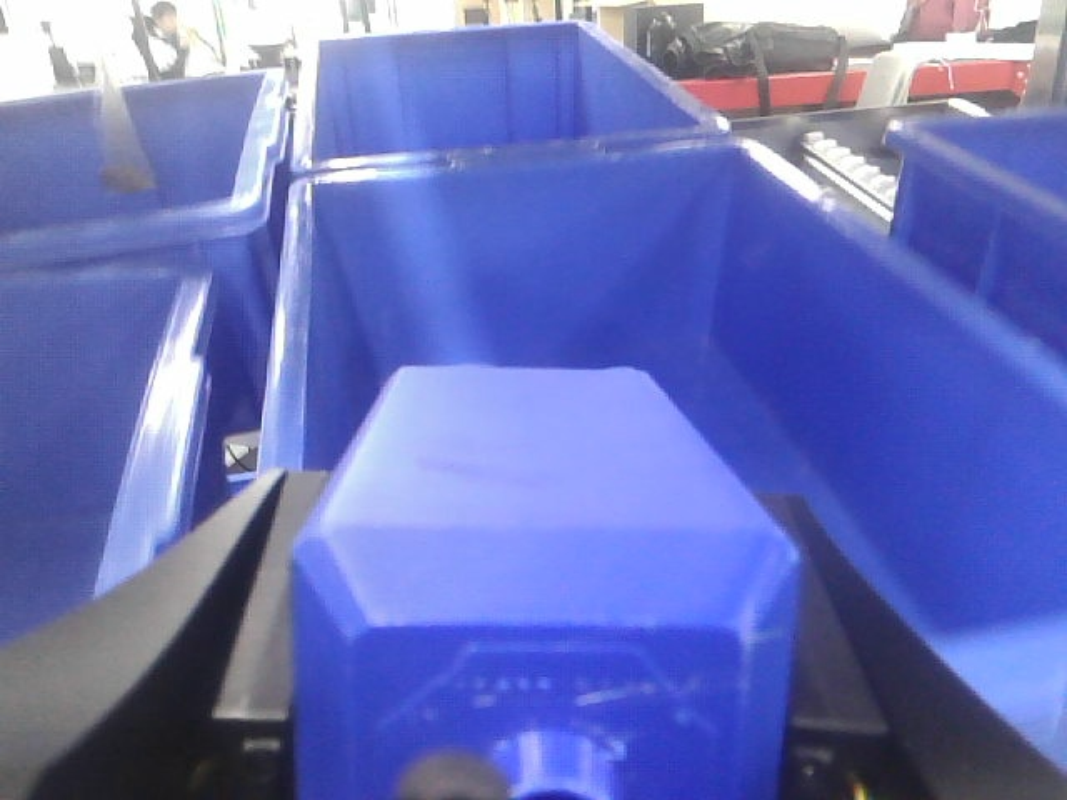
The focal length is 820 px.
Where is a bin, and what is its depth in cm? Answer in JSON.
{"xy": [405, 95], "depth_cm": 105.1}
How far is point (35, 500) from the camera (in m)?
0.534
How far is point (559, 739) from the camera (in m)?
0.067
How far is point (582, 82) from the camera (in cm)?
105.3
